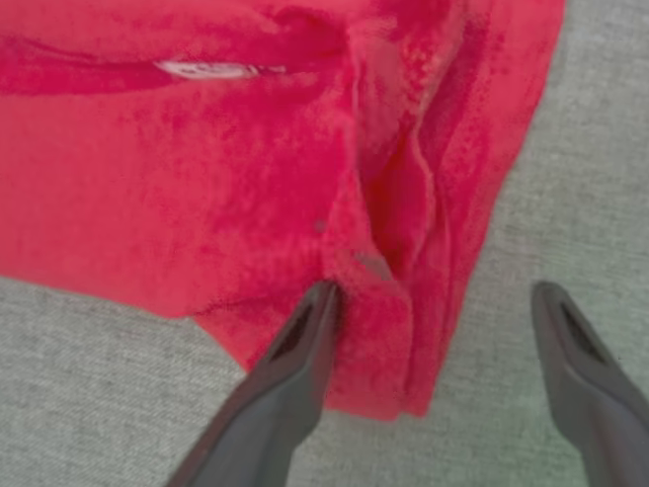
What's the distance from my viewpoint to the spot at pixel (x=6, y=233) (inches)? About 5.0 in
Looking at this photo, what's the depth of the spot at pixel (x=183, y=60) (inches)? About 4.8 in
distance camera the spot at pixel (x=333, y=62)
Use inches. About 4.5 in
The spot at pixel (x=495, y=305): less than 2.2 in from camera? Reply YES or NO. NO
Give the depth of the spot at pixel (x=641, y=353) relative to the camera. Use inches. About 3.9 in
